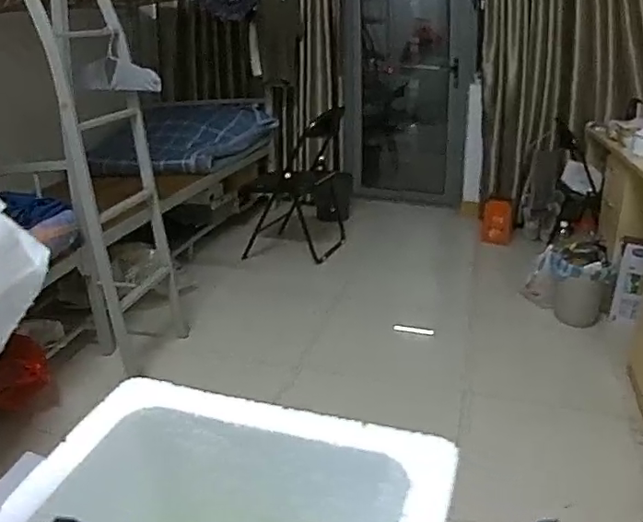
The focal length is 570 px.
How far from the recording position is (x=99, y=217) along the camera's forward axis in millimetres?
1628

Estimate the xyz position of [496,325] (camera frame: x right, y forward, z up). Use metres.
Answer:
(0.712, 2.224, -0.246)

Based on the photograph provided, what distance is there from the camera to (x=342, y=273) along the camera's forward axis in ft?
8.816

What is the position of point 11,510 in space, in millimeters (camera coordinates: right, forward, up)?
(-128, 189, -97)

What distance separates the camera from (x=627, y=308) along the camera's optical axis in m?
2.153

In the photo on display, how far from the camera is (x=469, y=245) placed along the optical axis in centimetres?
308.9

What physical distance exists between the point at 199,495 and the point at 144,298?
2317 mm

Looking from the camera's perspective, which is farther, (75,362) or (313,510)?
(75,362)

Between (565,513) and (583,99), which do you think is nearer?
(565,513)

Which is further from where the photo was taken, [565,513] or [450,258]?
[450,258]

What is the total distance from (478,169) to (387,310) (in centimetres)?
161.0

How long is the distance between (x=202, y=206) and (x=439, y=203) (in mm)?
1592

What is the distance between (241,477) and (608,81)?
3.463m

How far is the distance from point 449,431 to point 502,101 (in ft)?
7.512

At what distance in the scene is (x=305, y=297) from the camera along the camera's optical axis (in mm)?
2450

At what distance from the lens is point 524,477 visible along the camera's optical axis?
55.50 inches

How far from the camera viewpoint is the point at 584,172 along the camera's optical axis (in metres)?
2.620

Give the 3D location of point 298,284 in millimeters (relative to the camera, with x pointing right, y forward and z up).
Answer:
(-107, 2589, -105)

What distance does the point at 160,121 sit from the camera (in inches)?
129.07

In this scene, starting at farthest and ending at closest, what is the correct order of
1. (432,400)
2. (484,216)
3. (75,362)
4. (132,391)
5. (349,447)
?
(484,216), (75,362), (432,400), (132,391), (349,447)

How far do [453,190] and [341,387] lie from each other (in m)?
2.211

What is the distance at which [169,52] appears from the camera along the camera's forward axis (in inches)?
143.78

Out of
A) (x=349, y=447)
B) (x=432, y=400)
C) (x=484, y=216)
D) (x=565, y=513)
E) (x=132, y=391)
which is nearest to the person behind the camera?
(x=349, y=447)
